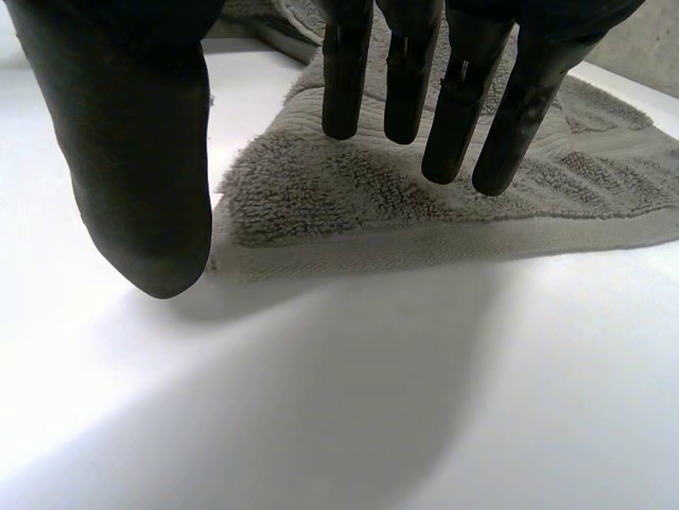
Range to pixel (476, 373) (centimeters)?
11.9 centimeters.

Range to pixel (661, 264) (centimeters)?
18.8 centimeters.

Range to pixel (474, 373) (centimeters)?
11.9 centimeters.

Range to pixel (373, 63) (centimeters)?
20.4 centimeters.

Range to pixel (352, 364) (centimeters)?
11.2 centimeters.

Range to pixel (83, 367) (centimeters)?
9.8 centimeters.

